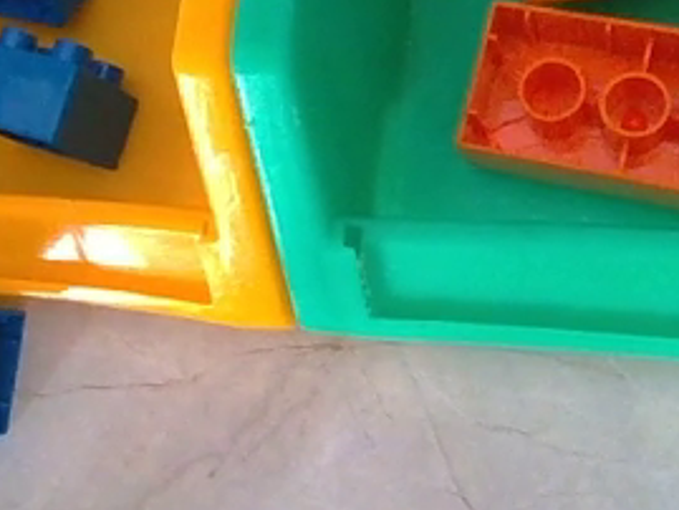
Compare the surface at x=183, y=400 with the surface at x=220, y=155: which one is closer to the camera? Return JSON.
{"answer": "surface at x=220, y=155"}

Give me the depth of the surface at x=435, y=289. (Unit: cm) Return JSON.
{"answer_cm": 18.4}

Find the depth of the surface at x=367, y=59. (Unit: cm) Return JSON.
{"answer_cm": 20.0}

